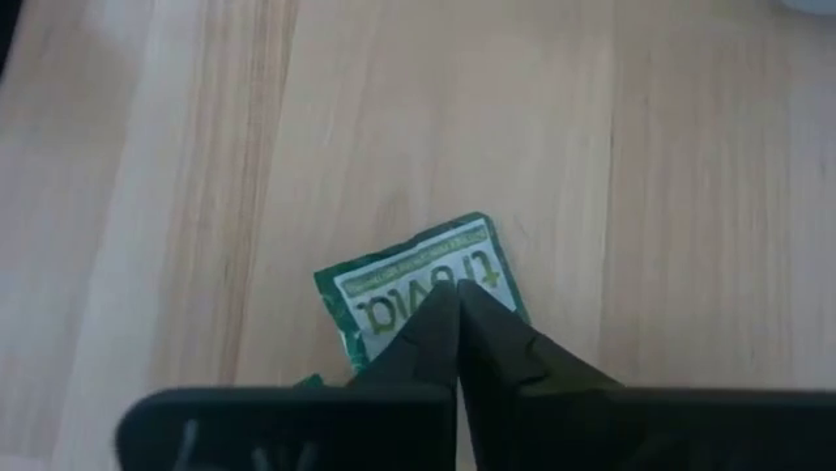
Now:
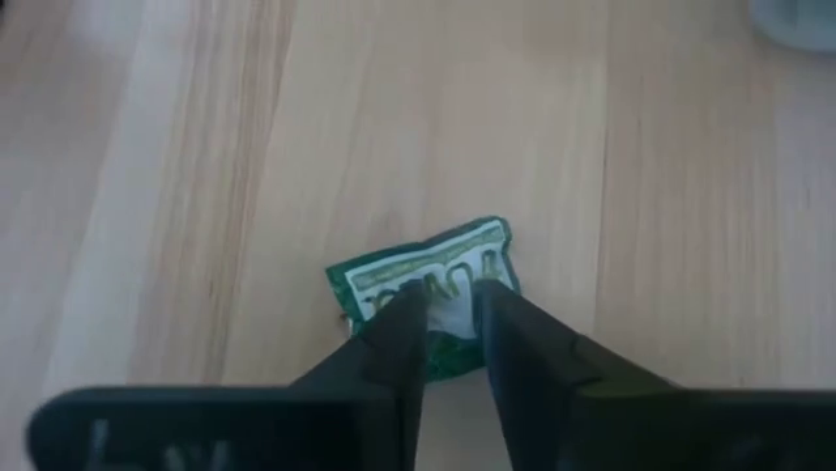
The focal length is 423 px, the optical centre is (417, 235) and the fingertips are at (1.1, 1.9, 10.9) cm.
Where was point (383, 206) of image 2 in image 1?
[389, 199]
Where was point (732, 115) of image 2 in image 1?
[743, 94]
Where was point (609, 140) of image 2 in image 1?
[615, 127]
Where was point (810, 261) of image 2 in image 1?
[822, 243]
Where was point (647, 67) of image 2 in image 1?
[655, 51]
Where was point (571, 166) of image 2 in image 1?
[576, 157]
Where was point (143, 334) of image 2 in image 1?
[162, 333]
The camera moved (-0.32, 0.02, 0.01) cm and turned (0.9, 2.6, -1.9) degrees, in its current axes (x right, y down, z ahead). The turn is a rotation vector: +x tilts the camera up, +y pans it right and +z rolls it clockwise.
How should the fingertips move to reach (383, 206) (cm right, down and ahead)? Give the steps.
In image 1: (389, 199)
Lens distortion: small
With the camera's turn undone = (389, 199) rotated by (-0.9, -2.6, 1.9) degrees = (371, 204)
Parallax in x = 371 − 383 = -12 px
Pixels from centre = 371 − 417 = -46 px
Depth = (focal length × move right − pixels from centre × move ahead) ÷ parallax = (423 × (-0.32) − (-46) × 0.01) ÷ (-12) = (-135.36 − (-0.46)) ÷ (-12) = -134.9 ÷ (-12) = 11.2 cm
Right of the camera = (x − centre x) × depth ÷ focal length = (383 − 417) × 11.2 ÷ 423 = -0.9 cm
Down from the camera = (y − centre y) × depth ÷ focal length = (206 − 235) × 11.2 ÷ 423 = -0.8 cm
From the fingertips = (right, down, depth) − fingertips = (-0.9, -0.8, 11.2) − (1.1, 1.9, 10.9) = (-2.0, -2.7, 0.3) cm
Between the fingers? no
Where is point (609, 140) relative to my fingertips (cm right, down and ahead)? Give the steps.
In image 1: (615, 127)
Lens distortion: small
With the camera's turn undone = (615, 127) rotated by (-0.9, -2.6, 1.9) degrees = (595, 142)
Parallax in x = 595 − 609 = -14 px
Pixels from centre = 595 − 417 = 178 px
Depth = (focal length × move right − pixels from centre × move ahead) ÷ parallax = (423 × (-0.32) − 178 × 0.01) ÷ (-14) = (-135.36 − 1.78) ÷ (-14) = -137.14 ÷ (-14) = 9.8 cm
Right of the camera = (x − centre x) × depth ÷ focal length = (609 − 417) × 9.8 ÷ 423 = 4.4 cm
Down from the camera = (y − centre y) × depth ÷ focal length = (140 − 235) × 9.8 ÷ 423 = -2.2 cm
From the fingertips = (right, down, depth) − fingertips = (4.4, -2.2, 9.8) − (1.1, 1.9, 10.9) = (3.3, -4.1, -1.1) cm
Between the fingers? no
